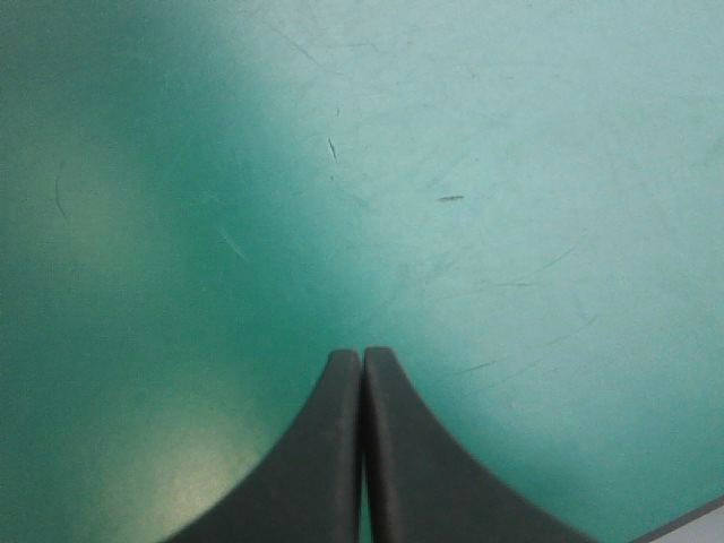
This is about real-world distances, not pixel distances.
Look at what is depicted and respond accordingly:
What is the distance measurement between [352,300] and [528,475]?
8.4 cm

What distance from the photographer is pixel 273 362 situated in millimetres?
209

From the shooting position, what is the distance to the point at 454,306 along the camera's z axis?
0.673ft

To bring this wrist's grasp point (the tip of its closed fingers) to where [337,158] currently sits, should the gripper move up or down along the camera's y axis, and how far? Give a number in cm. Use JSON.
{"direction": "up", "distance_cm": 6.6}

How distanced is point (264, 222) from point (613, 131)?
0.138 m

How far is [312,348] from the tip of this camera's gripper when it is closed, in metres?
0.090

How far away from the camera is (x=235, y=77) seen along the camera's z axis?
0.240m

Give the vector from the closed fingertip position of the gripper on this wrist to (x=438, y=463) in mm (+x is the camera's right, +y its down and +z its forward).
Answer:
(9, -2, -45)

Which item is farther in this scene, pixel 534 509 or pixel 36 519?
pixel 36 519

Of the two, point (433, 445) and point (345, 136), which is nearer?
point (433, 445)

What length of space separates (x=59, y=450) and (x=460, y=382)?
0.151 meters

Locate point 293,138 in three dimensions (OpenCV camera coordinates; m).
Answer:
(-0.026, -0.043, 0.230)

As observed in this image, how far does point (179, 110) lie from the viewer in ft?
0.785

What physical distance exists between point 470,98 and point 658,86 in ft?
0.230

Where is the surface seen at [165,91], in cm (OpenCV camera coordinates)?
(-8.2, -6.6, 24.2)

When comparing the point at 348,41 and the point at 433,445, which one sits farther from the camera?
the point at 348,41

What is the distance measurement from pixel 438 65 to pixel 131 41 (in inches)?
5.34

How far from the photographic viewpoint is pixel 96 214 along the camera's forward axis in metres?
0.233

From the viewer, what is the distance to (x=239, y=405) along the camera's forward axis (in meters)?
0.207

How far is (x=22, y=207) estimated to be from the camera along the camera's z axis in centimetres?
23.8

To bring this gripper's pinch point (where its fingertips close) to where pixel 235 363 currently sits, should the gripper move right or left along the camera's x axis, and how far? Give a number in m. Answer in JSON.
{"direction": "left", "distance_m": 0.047}

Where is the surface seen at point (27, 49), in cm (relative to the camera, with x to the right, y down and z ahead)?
(-15.0, -8.8, 25.7)

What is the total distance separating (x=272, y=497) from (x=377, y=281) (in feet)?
0.476

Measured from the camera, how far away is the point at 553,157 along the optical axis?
0.700 feet

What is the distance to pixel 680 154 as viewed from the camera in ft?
0.679
